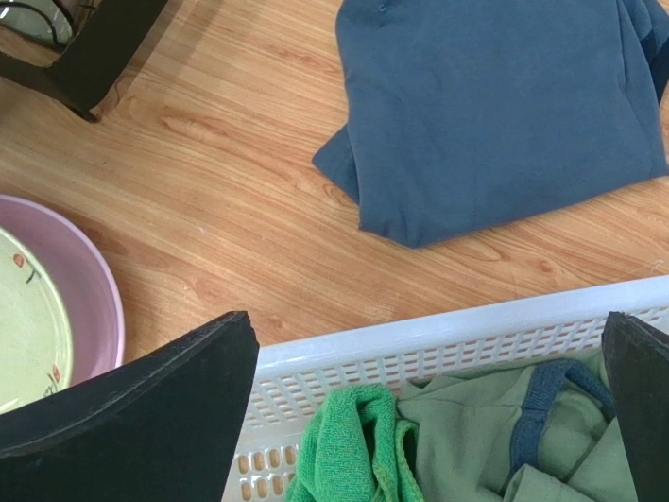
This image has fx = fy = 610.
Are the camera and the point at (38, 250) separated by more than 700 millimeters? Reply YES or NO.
NO.

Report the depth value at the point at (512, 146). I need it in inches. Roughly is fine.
About 15 inches.

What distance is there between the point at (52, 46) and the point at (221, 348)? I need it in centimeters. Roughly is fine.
About 40 centimeters.

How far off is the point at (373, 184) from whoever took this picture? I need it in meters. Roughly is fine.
About 0.39 meters.

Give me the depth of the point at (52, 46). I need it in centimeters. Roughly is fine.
About 46 centimeters.

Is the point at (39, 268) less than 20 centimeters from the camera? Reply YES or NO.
NO.

